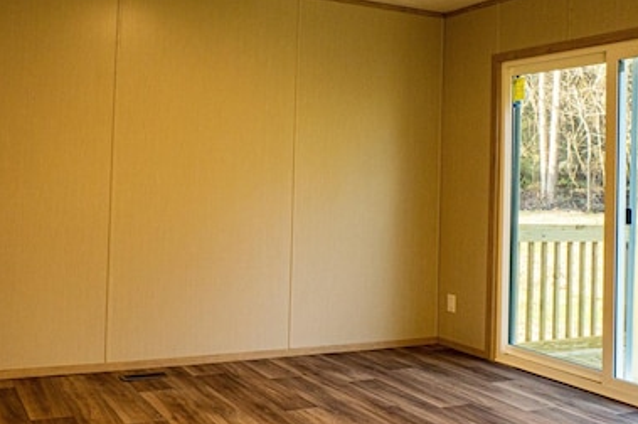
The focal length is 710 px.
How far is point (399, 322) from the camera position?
529cm

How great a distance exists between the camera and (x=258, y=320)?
15.4 feet

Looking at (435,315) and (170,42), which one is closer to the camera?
(170,42)

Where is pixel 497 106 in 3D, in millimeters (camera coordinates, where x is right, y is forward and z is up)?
(1208, 4915, 720)

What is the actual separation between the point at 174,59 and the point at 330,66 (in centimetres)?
114

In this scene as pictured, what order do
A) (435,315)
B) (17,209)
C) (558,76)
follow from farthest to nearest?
(435,315) > (558,76) > (17,209)

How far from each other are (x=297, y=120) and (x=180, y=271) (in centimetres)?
128

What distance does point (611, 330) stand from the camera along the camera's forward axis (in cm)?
419

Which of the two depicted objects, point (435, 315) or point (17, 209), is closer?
point (17, 209)

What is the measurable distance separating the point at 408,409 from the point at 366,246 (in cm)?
153

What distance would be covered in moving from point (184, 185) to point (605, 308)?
8.38 ft

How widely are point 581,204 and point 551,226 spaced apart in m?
0.35

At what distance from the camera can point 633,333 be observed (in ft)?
13.6

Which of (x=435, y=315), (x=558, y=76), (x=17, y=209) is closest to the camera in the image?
(x=17, y=209)

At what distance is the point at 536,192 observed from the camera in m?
4.83

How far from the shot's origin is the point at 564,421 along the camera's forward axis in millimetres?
3737

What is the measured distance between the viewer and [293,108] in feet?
15.6

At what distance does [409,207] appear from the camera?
5.30m

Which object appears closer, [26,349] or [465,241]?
[26,349]

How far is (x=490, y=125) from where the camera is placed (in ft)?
16.3

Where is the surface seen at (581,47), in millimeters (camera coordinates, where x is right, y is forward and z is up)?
(1560, 4323, 983)

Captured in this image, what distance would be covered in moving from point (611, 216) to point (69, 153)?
311cm

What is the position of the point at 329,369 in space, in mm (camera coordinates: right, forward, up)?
(57, 4565, -982)
